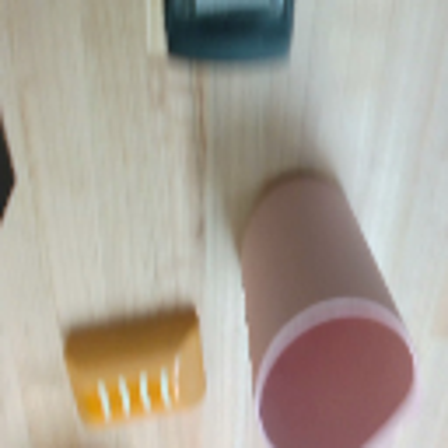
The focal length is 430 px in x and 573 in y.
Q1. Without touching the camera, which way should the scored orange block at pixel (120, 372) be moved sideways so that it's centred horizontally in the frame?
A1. right

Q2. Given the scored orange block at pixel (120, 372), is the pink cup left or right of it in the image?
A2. right

